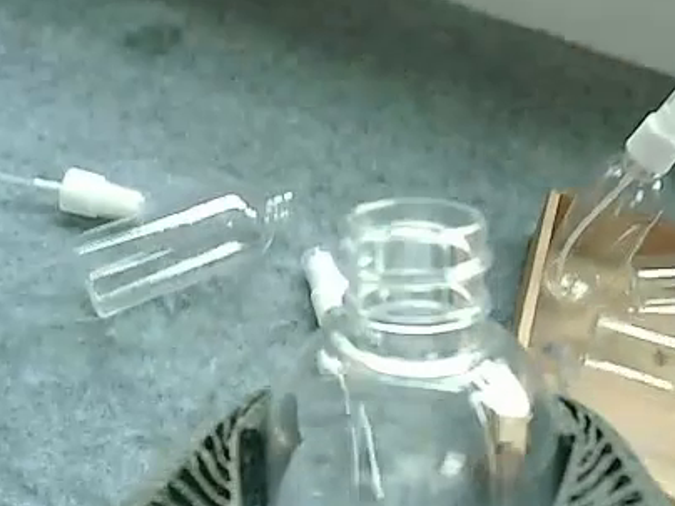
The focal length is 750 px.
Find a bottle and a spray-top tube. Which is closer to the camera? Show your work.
Bottle: at (413, 443), depth ≈ 10.9 cm
Spray-top tube: at (659, 141), depth ≈ 32.4 cm
Comparison: 10.9 < 32.4
Answer: bottle
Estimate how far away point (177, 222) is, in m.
0.38
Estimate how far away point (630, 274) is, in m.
0.41
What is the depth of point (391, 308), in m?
0.11
